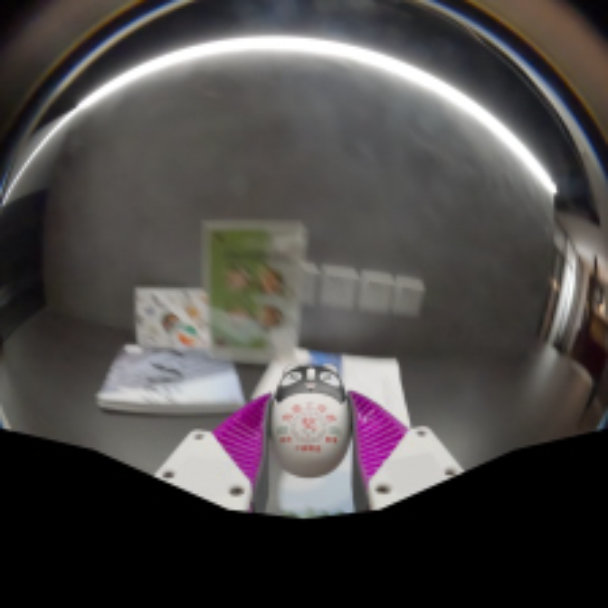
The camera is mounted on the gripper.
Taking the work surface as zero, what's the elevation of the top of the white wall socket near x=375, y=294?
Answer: 23.3 cm
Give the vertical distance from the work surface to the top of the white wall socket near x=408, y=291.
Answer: 22.8 cm
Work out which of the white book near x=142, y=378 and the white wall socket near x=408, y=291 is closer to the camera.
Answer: the white book
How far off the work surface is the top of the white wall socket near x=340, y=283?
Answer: 23.3 cm
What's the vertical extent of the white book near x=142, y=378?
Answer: 2.5 cm
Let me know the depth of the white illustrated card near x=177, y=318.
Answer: 54.2 cm
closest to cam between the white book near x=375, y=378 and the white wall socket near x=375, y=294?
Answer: the white book
